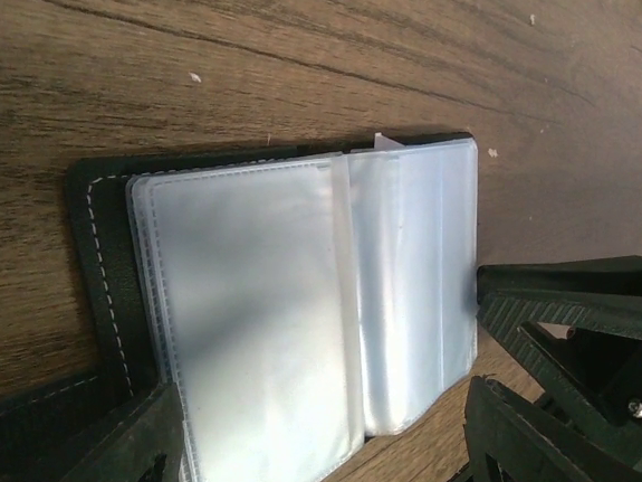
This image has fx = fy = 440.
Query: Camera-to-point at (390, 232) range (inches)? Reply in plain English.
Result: The depth of the point at (390, 232) is 5.4 inches.
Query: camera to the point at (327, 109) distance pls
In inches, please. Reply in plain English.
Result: The picture puts the point at (327, 109) at a depth of 5.2 inches.
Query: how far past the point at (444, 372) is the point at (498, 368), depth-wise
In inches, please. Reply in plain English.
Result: The distance from the camera to the point at (498, 368) exceeds that to the point at (444, 372) by 2.7 inches.
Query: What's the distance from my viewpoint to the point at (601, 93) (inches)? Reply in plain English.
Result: The estimated depth of the point at (601, 93) from the camera is 12.4 inches.
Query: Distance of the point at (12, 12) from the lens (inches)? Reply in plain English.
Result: The point at (12, 12) is at a depth of 3.0 inches.
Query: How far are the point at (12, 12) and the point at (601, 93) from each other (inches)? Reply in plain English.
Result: The real-world distance between the point at (12, 12) and the point at (601, 93) is approximately 14.0 inches.
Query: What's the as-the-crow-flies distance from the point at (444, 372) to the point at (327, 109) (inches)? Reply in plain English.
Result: Measured point to point, the point at (444, 372) and the point at (327, 109) are 4.3 inches apart.
